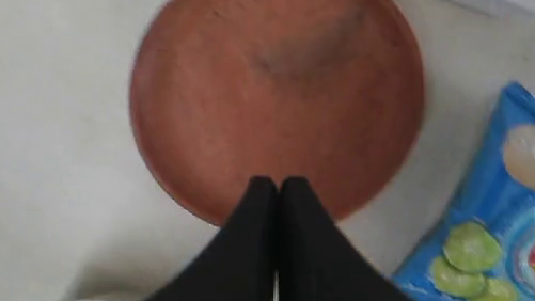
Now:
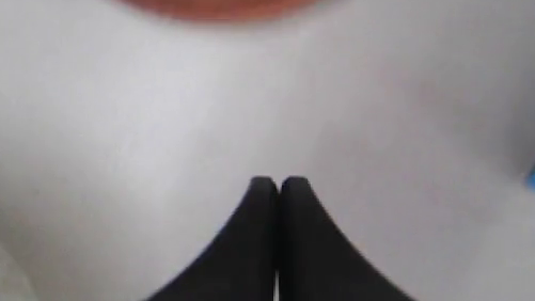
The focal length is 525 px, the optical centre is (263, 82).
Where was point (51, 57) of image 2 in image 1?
[82, 199]
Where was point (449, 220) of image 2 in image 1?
out of view
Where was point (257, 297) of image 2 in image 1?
on the gripper
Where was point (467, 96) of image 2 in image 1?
[354, 239]
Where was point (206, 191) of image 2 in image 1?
hidden
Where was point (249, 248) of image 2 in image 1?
on the gripper
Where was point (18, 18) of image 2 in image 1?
[61, 173]
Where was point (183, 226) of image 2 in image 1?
out of view
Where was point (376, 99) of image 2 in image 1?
hidden
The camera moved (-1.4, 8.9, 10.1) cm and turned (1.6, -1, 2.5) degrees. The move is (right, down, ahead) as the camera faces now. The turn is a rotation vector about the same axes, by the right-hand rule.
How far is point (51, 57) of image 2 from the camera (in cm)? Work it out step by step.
Same point in image 1: (82, 199)
Lens distortion: small
Corrected for the turn = (82, 199) rotated by (-1.6, 1, -2.5) degrees = (97, 221)
Disparity in y = 221 - 57 = 164 px
Pixels from centre = 221 - 82 = 139 px
Depth = (focal length * move down - pixels from centre * move ahead) / disparity = (525 * 8.9 - 139 * 10.1) / 164 = (4672.5 - 1403.9) / 164 = 3268.6 / 164 = 19.9 cm
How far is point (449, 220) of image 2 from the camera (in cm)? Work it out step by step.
Same point in image 1: out of view, so can't triangulate
Estimated depth ≈ 19.9 cm
